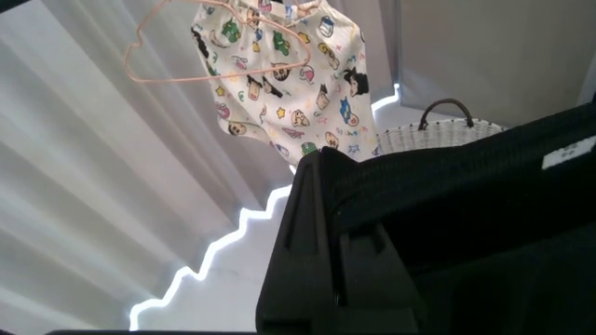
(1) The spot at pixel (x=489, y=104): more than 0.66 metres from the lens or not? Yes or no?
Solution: Yes
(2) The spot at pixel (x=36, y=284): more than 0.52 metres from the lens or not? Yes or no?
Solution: Yes
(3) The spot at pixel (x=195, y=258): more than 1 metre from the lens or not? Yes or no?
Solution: Yes
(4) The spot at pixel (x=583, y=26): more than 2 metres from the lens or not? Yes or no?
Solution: No
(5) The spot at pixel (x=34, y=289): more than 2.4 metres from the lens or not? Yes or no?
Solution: No
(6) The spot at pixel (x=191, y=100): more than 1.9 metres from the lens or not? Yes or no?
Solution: No
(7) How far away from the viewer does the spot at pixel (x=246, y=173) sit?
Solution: About 1.331 metres
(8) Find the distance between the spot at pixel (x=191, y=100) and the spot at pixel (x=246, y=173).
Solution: About 0.399 metres
